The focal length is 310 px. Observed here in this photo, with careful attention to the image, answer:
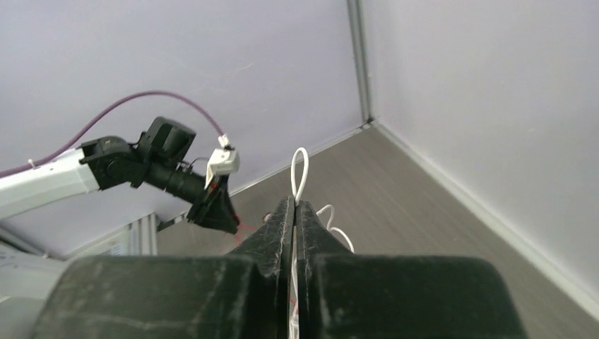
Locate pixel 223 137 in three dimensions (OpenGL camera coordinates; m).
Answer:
(-0.140, 0.060, -0.551)

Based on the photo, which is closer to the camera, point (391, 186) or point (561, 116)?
point (561, 116)

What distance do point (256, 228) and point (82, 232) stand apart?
50.7cm

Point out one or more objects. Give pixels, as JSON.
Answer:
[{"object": "white cable", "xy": [300, 166]}]

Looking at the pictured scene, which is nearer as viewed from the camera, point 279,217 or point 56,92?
point 279,217

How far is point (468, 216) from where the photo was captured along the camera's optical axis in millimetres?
656

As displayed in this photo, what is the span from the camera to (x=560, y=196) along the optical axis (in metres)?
0.48

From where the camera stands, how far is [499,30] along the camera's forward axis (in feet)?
1.47

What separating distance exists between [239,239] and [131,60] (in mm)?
474

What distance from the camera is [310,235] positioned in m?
0.10

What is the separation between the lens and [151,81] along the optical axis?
2.267ft

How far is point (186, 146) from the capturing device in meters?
0.51

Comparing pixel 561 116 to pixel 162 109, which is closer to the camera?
pixel 561 116

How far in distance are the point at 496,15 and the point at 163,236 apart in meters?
0.88

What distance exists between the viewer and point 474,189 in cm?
67.0

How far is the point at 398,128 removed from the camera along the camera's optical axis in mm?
862

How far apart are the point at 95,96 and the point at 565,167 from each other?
884mm

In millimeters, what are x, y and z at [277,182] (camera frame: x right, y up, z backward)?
(-66, -34, -870)
